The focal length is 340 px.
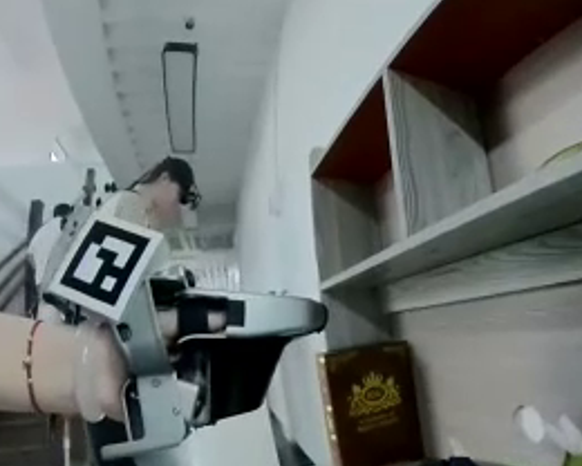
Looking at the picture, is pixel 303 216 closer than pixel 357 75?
No

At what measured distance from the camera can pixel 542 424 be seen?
0.844 feet

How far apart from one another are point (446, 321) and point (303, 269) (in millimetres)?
888

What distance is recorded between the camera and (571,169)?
5.52 inches

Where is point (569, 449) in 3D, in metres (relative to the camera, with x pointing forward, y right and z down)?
(0.218, 0.265, 0.223)

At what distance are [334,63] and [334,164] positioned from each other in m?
0.571

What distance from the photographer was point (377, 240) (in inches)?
25.46

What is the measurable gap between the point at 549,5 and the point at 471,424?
0.526 m

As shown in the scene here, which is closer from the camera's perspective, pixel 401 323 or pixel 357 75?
pixel 401 323

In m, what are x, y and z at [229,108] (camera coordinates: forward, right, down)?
(3.074, -0.555, -1.043)

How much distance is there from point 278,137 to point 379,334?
1451mm

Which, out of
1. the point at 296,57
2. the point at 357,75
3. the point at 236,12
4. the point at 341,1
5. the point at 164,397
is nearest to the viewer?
the point at 164,397

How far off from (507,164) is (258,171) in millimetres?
2316

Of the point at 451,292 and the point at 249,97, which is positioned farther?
the point at 249,97

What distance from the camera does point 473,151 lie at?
36.4cm

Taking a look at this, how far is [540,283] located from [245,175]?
3360mm

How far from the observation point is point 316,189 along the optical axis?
65.4 cm

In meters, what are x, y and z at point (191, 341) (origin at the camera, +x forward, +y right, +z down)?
(0.242, -0.072, 0.071)

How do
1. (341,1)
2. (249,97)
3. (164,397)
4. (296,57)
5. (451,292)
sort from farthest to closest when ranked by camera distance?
(249,97) → (296,57) → (341,1) → (451,292) → (164,397)

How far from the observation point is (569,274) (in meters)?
0.235

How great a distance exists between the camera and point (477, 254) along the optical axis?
35.6cm

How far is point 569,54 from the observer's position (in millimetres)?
253

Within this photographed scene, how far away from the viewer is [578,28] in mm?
242
